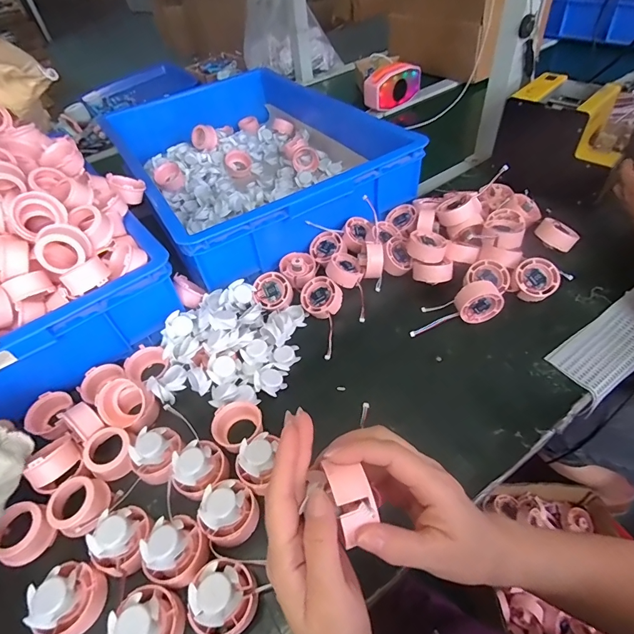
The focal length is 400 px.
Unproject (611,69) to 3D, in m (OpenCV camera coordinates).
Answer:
(0.814, -0.684, 1.096)

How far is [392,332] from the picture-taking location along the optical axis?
0.527 m

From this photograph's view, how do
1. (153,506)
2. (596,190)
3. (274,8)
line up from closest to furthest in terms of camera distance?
(153,506) → (596,190) → (274,8)

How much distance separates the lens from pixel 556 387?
1.450ft

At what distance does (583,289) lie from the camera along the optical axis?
51.9 cm

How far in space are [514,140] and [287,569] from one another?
27.78 inches

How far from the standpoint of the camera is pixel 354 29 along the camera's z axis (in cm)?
150.3

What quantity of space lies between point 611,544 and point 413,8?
1279 mm

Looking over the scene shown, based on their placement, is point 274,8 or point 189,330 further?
point 274,8

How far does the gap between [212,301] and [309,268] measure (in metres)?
0.152

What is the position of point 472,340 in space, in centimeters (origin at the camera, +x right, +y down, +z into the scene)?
(19.3, 2.9, 49.0)

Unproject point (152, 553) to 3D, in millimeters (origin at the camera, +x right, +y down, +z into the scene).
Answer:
(-142, 203, 342)

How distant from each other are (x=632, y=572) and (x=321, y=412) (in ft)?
0.970

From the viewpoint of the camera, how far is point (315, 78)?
1.211 metres

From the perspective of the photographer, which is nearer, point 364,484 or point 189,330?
point 364,484

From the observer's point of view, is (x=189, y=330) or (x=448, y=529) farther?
(x=189, y=330)

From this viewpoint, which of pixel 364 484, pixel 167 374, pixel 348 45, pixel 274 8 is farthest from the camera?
pixel 348 45

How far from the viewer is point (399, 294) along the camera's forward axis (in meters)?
0.569

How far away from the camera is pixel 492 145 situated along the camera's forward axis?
73.9cm

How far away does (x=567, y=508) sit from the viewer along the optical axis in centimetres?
79.8

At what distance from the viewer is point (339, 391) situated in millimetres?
475

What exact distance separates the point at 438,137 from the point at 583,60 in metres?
0.472

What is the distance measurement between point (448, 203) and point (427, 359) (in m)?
0.257
